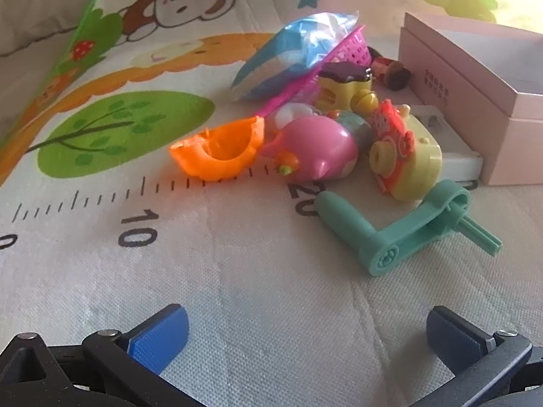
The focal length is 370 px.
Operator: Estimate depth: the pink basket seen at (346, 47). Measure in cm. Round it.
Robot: About 27 cm from the camera.
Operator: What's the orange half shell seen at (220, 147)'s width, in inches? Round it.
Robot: Roughly 2 in.
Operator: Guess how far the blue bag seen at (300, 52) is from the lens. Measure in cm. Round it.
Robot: It's about 26 cm away.
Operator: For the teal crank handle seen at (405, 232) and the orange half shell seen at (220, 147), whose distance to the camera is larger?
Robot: The orange half shell is further away.
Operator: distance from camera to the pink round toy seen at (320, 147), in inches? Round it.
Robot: Close to 8 in.
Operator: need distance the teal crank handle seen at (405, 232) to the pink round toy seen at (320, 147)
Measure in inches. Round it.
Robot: I get 3 in.
